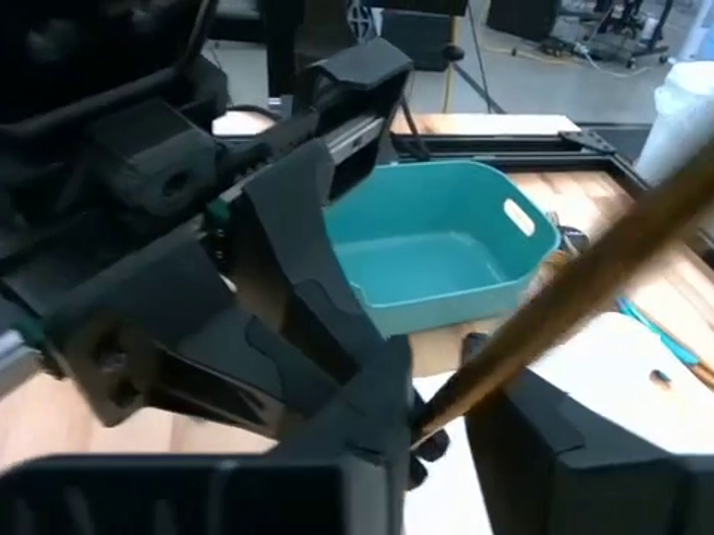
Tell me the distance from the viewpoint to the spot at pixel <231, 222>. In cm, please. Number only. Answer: 11.9
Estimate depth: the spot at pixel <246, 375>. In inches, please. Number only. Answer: 4.1
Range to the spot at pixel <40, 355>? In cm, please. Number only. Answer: 10.2
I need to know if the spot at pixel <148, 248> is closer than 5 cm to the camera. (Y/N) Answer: N
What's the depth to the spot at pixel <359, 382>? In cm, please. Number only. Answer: 7.9
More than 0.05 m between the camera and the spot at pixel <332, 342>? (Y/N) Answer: Y
